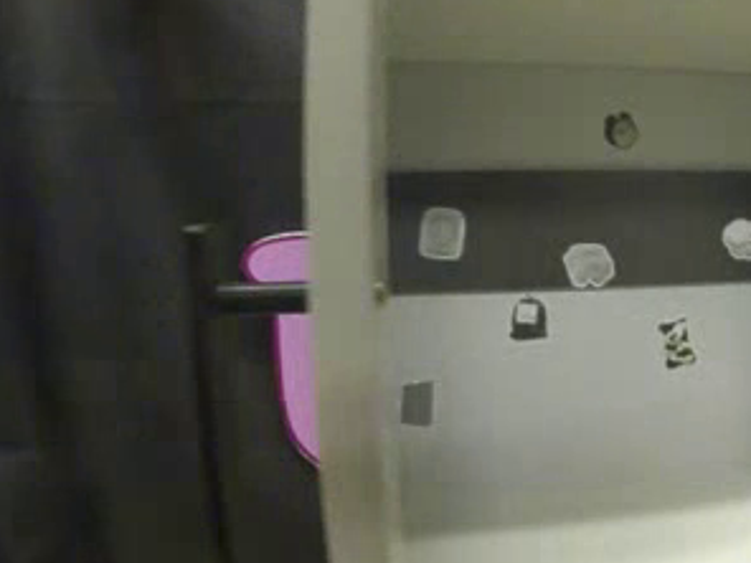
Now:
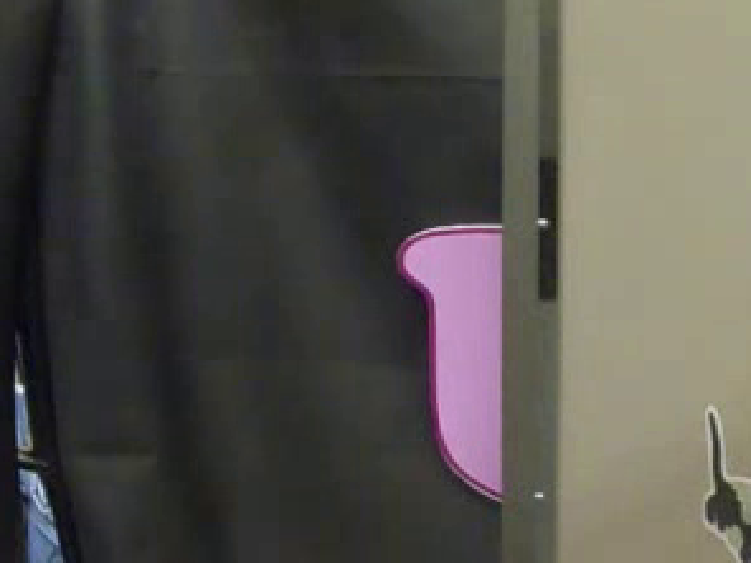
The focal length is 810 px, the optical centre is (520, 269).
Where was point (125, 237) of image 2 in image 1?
[1, 250]
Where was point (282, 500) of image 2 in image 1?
[149, 489]
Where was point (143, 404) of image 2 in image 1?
[21, 403]
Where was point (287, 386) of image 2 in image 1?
[148, 383]
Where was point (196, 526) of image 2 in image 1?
[76, 518]
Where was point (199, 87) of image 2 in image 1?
[65, 113]
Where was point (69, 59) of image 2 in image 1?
out of view
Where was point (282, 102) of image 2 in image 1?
[139, 126]
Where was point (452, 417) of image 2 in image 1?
[296, 407]
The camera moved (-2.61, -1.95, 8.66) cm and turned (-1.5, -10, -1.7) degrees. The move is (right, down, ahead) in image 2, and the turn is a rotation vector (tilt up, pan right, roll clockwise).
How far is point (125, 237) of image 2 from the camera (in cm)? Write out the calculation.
Same point in image 1: (1, 250)
Lens distortion: too large to triangulate
Depth ≈ 62.3 cm
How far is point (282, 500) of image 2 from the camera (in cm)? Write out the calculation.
Same point in image 1: (149, 489)
Lens distortion: too large to triangulate
Depth ≈ 67.2 cm
